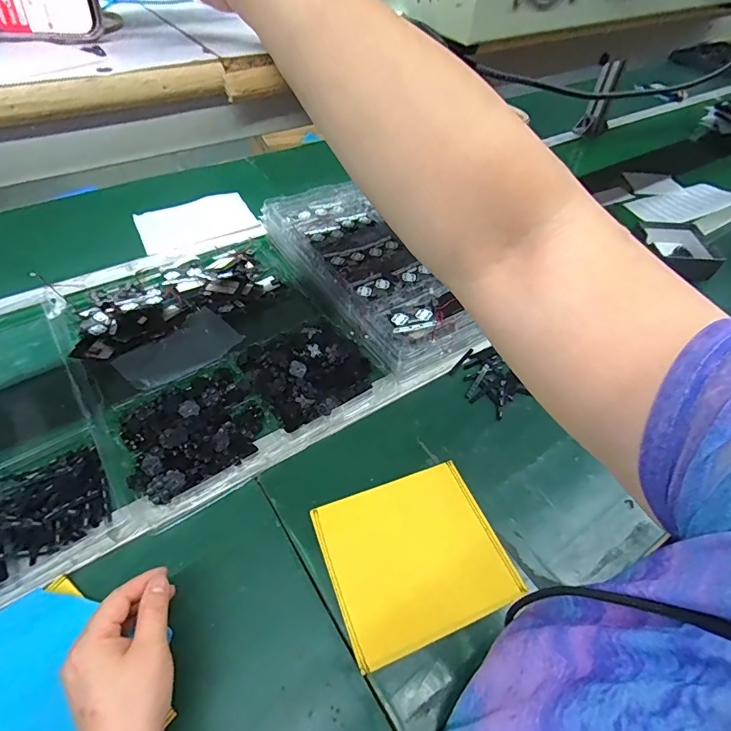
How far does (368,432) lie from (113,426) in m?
0.305

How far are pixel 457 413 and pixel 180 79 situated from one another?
438 millimetres

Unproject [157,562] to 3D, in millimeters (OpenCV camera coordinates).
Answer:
(-202, 192, 424)

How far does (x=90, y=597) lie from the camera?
1.319ft

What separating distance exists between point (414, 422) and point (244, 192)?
740 mm

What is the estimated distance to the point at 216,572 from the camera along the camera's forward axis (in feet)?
1.388

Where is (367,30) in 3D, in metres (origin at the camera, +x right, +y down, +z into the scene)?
(0.001, -0.175, 0.228)

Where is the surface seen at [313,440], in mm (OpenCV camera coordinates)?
(-62, 90, 521)

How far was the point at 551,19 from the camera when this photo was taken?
0.326 meters

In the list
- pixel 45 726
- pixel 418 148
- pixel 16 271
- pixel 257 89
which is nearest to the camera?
pixel 418 148

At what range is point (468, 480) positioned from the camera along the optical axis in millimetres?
496

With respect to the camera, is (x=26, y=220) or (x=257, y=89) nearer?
(x=257, y=89)

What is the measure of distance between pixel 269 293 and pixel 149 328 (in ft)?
0.586

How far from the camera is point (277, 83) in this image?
0.270m

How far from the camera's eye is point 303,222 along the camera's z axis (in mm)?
766

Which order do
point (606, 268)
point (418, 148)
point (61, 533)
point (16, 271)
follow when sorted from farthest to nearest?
point (16, 271) > point (61, 533) > point (418, 148) > point (606, 268)

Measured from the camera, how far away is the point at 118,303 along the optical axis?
0.646 metres

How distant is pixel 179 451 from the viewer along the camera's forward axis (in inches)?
18.55

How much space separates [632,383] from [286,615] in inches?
14.01

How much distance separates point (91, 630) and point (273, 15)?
16.52 inches

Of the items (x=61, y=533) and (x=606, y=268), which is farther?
(x=61, y=533)

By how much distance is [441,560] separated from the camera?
1.429 feet
